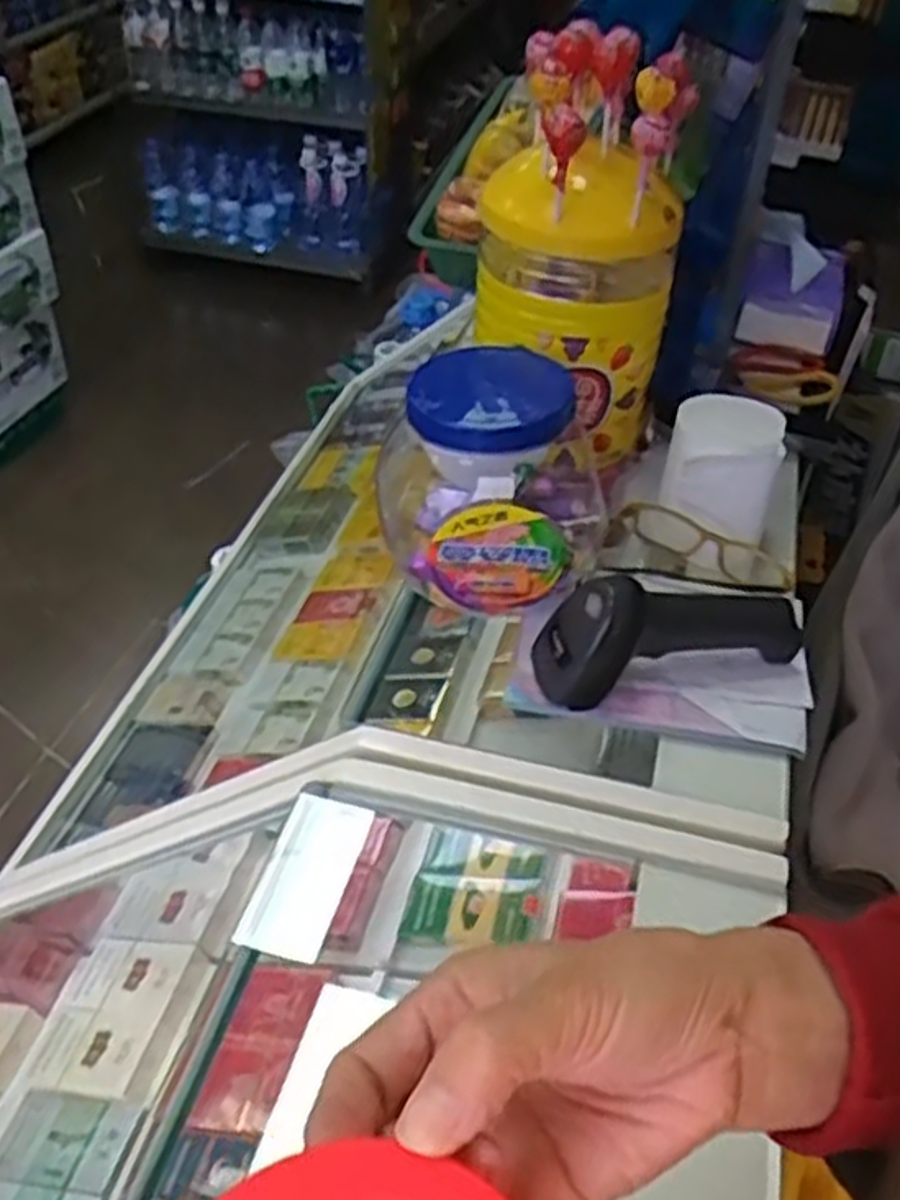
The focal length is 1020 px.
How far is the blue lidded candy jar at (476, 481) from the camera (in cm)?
68.8
